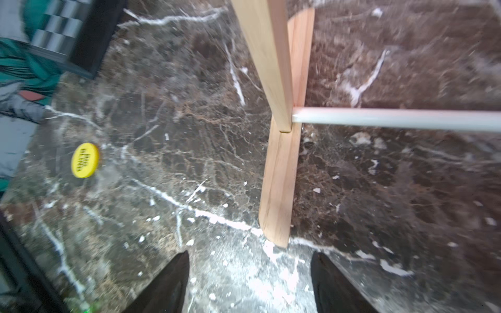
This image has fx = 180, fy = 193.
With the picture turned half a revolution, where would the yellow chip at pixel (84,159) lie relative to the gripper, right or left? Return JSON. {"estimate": "right"}
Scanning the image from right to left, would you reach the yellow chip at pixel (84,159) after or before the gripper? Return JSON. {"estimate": "after"}
